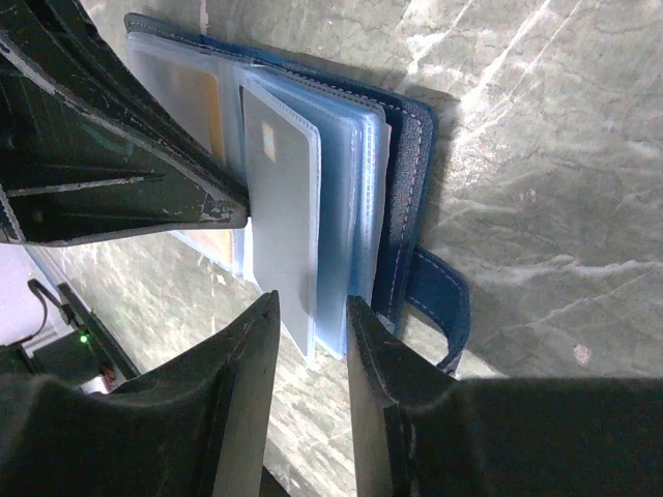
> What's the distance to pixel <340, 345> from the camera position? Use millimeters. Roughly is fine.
Around 164 millimeters
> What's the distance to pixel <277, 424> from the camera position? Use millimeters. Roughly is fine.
Around 266 millimeters
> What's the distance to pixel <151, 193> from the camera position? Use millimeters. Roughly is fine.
Around 166 millimeters
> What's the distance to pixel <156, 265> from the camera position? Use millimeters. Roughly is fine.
Around 306 millimeters
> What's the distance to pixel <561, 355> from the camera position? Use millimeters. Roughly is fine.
Around 117 millimeters
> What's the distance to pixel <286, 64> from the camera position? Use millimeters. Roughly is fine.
Around 142 millimeters
